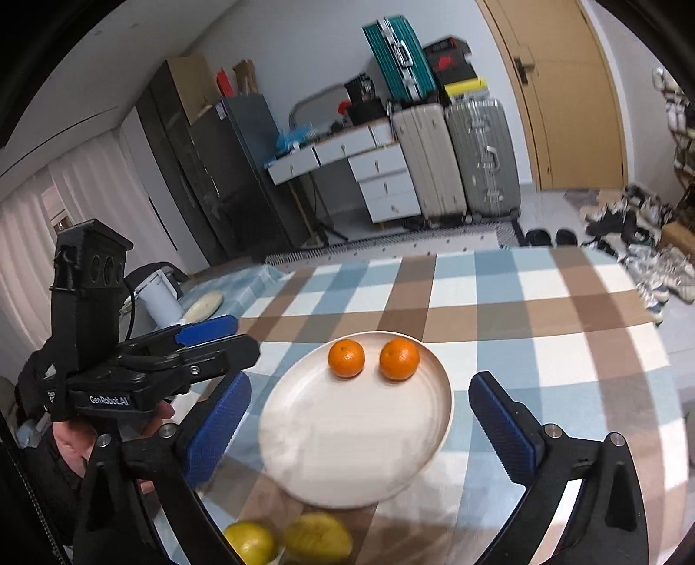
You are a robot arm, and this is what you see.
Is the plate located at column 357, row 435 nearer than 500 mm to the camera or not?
Yes
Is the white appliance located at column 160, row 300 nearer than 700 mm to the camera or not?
No
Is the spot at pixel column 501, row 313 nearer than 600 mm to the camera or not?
Yes
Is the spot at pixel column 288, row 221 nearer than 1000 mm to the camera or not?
No
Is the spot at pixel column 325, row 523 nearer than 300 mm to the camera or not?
Yes
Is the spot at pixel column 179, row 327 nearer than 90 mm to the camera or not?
No
